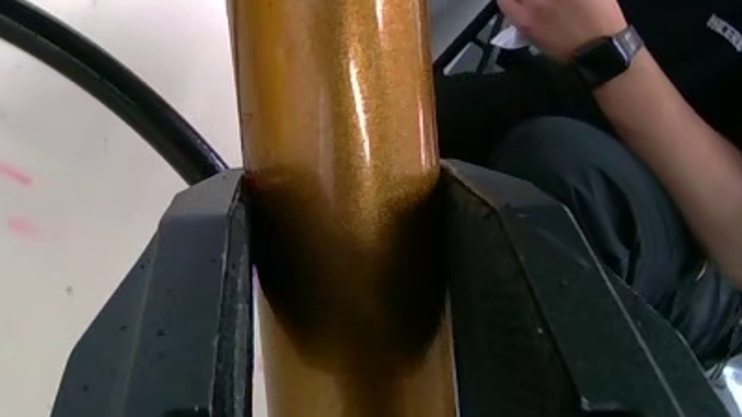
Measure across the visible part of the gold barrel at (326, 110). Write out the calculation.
Physical size ~ 2.4 cm
Endpoints: (242, 118), (432, 101)
Size in the image = sqrt((432 - 242)**2 + (118 - 101)**2) = 191 px
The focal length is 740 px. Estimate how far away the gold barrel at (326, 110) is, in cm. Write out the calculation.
Distance from the camera = focal length * physical size / size in the image = 740 * 2.4 / 191 = 9.3 cm
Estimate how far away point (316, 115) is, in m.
0.09
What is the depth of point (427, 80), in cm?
9.3
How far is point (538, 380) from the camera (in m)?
0.06
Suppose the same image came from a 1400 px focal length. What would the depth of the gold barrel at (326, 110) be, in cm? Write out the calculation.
Distance from the camera = focal length * physical size / size in the image = 1400 * 2.4 / 191 = 17.6 cm
